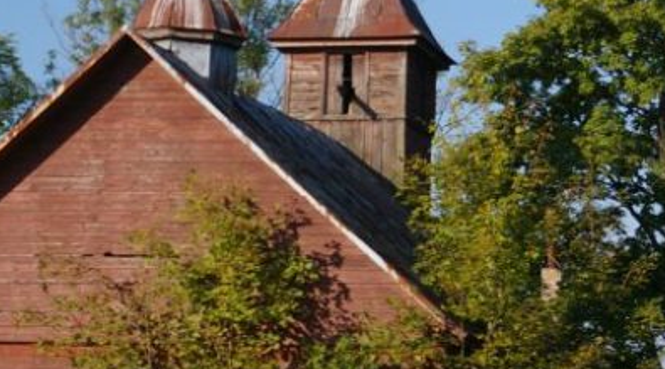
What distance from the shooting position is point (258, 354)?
2091 cm

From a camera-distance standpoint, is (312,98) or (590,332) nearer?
(590,332)

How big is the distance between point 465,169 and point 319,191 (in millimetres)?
1746

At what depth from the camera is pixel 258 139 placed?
22.4 m

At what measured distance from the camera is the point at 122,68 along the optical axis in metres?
22.7

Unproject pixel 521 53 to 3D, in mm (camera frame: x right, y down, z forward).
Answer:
(3362, -2347, 33411)

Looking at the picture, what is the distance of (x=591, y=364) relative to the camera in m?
21.5

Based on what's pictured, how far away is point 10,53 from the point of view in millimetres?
41331

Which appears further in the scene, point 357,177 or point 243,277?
point 357,177

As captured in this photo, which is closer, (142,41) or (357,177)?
(142,41)

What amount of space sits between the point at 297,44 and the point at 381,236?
9.97 metres

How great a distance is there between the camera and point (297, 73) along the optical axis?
3300 cm

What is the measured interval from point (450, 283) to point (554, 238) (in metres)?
1.89

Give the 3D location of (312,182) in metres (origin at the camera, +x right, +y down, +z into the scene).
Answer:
(-0.25, -0.02, 22.71)

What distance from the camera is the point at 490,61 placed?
33.4m

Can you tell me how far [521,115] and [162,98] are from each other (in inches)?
419

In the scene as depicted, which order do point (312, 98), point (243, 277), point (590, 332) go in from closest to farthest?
point (243, 277) → point (590, 332) → point (312, 98)

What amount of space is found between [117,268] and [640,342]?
826cm

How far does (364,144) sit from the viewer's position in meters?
32.4

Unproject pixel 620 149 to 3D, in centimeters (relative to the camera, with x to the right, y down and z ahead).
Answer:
(496, -61, 3240)

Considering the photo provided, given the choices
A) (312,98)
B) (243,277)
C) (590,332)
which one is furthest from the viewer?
(312,98)

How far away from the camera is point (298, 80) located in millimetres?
32999

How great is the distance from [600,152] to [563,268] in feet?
29.1
